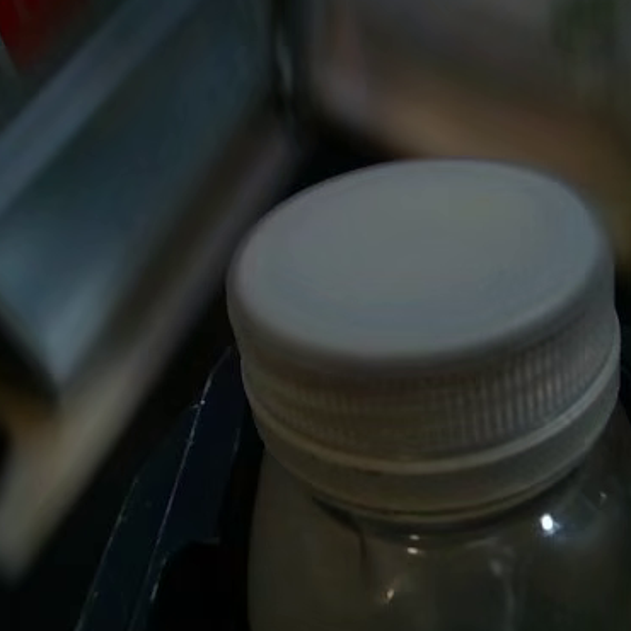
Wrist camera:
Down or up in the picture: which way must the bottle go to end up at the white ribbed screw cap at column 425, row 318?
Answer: up
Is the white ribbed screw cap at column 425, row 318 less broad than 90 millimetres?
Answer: yes
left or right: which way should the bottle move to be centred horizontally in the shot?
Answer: left
